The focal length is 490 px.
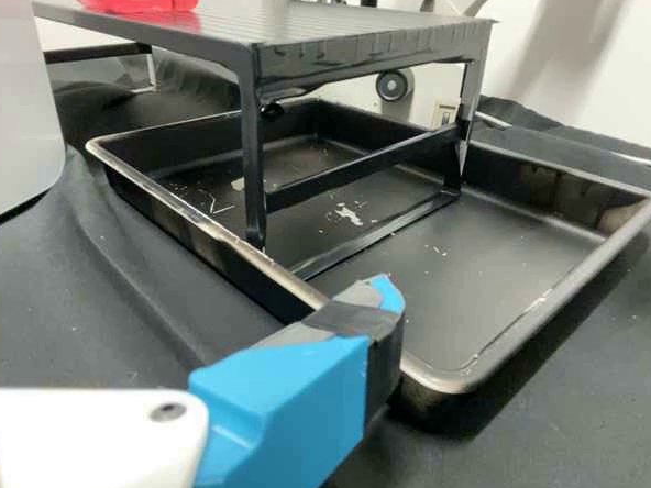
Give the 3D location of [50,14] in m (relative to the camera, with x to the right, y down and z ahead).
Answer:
(-0.218, -0.182, 0.389)

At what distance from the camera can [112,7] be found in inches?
13.41

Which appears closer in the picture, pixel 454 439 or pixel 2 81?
pixel 454 439

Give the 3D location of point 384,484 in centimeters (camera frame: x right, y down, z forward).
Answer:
(2.5, 10.1, 21.1)

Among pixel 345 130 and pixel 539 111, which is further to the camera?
pixel 539 111

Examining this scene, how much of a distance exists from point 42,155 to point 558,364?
1.340 ft

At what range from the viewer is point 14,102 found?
0.371 m

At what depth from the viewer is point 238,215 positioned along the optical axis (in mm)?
412

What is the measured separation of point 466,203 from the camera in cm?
44.9

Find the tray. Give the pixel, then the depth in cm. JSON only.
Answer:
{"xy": [495, 269], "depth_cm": 35.8}

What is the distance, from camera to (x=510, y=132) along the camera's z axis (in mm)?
606

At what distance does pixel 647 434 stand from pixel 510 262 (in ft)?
0.490

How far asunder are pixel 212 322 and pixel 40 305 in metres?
0.107

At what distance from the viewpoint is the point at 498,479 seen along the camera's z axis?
21.6cm

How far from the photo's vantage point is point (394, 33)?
0.992 feet

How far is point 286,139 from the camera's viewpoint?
57.6cm

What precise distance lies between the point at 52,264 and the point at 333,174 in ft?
0.664

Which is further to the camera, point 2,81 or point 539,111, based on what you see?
point 539,111
